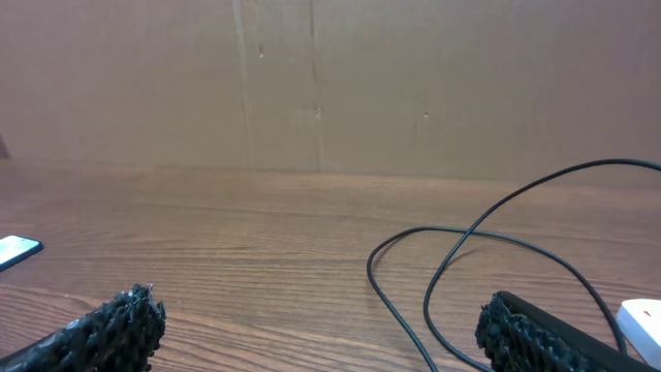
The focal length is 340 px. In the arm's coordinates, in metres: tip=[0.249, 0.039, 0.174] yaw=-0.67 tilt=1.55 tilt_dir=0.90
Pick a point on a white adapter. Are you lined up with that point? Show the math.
White adapter: at (638, 314)
Spot straight below the gripper: below the picture
Gap right in the picture ≈ 0.254 m
Gap up in the picture ≈ 0.138 m
Picture right, in the arm's axes = (cos(yaw), sin(yaw)) = (cos(-0.67), sin(-0.67)) = (0.784, -0.621)
Picture up, in the arm's axes = (-sin(yaw), cos(yaw)) = (0.621, 0.784)
Move = gap right · picture right + gap up · picture up = 0.254 · (0.784, -0.621) + 0.138 · (0.621, 0.784) = (0.285, -0.050) m
Goal = tip + move = (0.249, 0.039) + (0.285, -0.050) = (0.534, -0.011) m
Length of the move = √(0.285² + (-0.050)²) = 0.289 m
Lined up (within 0.02 m)? 0.289 ≥ 0.02, so no
